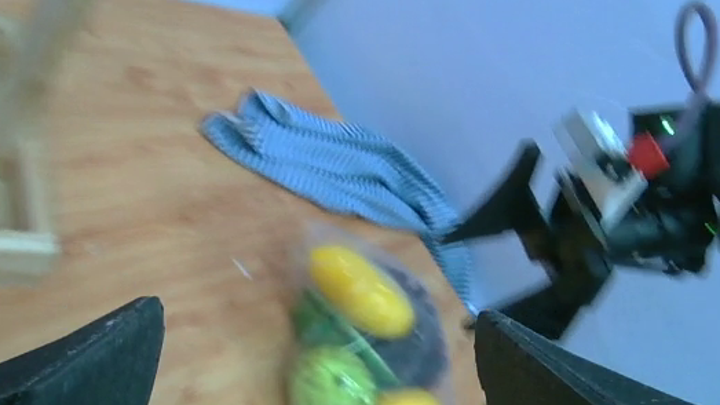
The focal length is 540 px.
<question>In this photo, which way must the green ball travel vertically to reach the yellow fruit at x=351, y=283: up or down?
A. up
B. down</question>
<answer>A.</answer>
<question>Is the width of the yellow fruit at x=351, y=283 too great for fingers that open to 5 inches?
A. Yes
B. No</question>
<answer>B.</answer>
